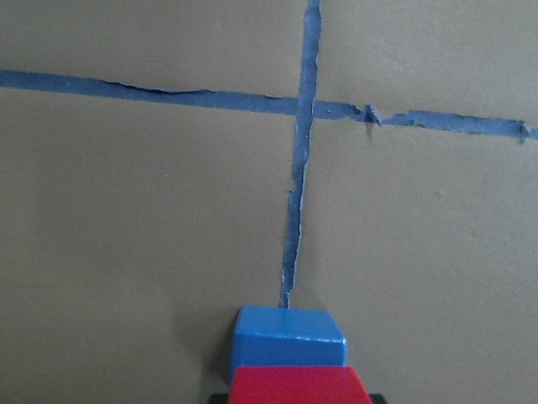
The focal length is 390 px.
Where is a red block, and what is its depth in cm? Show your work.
Location: (256, 385)
Endpoints: (232, 385), (362, 385)
Apparent size = 362 - 232 = 130 px
Actual size ≈ 4.9 cm
Distance from the camera = focal length * actual size / apparent size = 390 * 4.9 / 130 = 14.7 cm
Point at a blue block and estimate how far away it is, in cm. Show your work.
Location: (271, 337)
Endpoints: (234, 341), (341, 330)
Apparent size = sqrt((341 - 234)^2 + (341 - 330)^2) = 108 px
Actual size ≈ 5.1 cm
Distance from the camera = focal length * actual size / apparent size = 390 * 5.1 / 108 = 18.4 cm
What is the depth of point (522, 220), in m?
0.224
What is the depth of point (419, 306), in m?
0.221
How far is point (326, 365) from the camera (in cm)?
16.9
